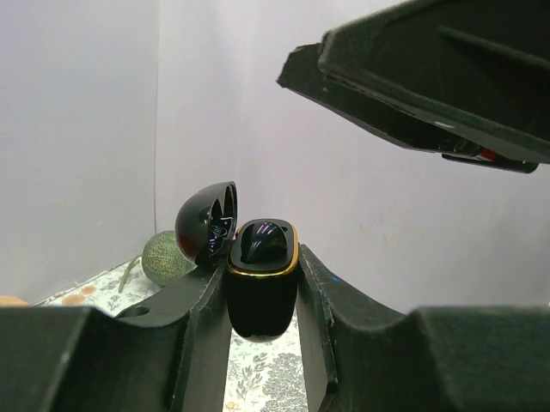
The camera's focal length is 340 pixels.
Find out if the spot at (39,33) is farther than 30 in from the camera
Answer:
no
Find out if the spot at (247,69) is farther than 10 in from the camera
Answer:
yes
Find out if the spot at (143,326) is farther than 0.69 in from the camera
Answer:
yes
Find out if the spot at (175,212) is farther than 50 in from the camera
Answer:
no
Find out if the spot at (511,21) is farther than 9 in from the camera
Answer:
no
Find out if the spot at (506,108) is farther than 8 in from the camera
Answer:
no
